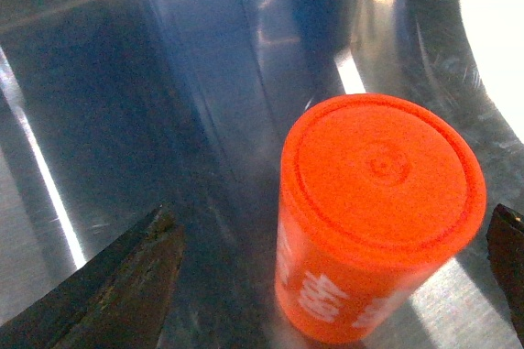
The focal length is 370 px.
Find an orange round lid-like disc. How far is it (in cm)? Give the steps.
Pixel: (383, 181)
Endpoints: (290, 191), (480, 169)
Size in the image = √((480 − 290)² + (191 − 169)²) = 191 px
Real size ≈ 4.7 cm
Distance from the camera = focal length × real size / size in the image = 370 × 4.7 / 191 = 9.1 cm
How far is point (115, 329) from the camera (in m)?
0.07
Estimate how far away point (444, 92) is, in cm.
24.1
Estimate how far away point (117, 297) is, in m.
0.07
